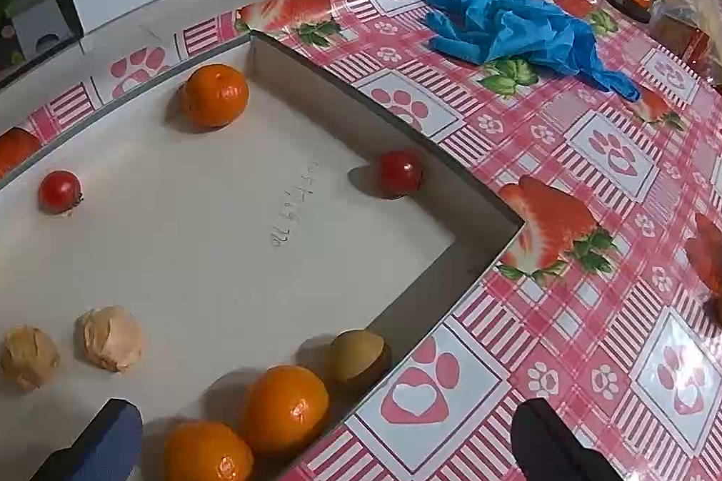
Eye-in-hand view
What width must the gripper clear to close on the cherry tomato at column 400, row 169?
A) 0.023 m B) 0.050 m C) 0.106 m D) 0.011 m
A
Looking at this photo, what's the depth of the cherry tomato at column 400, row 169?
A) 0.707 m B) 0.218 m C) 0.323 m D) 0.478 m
B
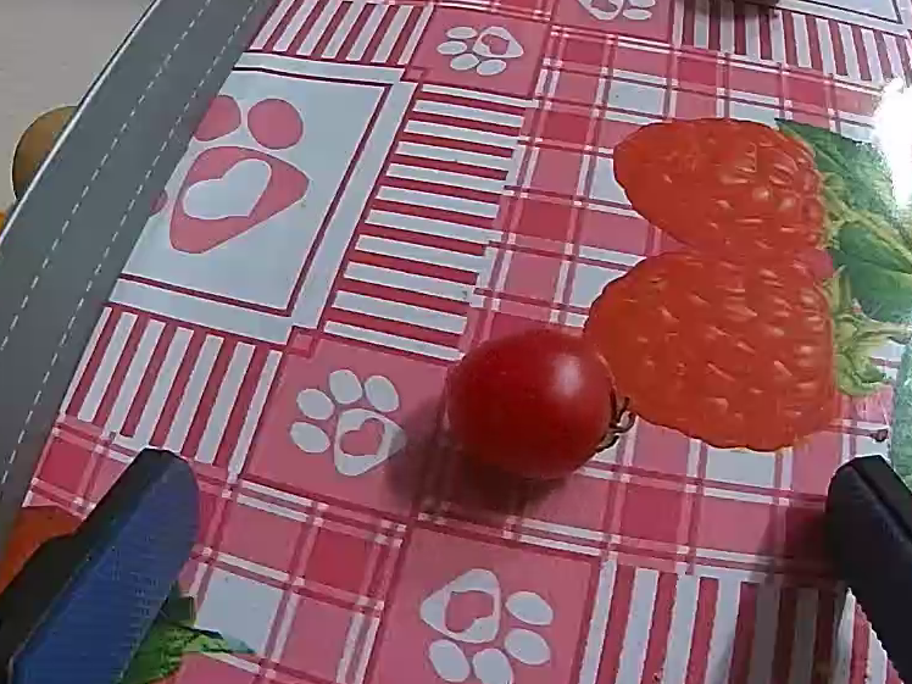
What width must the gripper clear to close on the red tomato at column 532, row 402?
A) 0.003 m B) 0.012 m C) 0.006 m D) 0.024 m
D
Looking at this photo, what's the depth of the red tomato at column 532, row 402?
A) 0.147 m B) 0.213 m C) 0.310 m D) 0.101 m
D
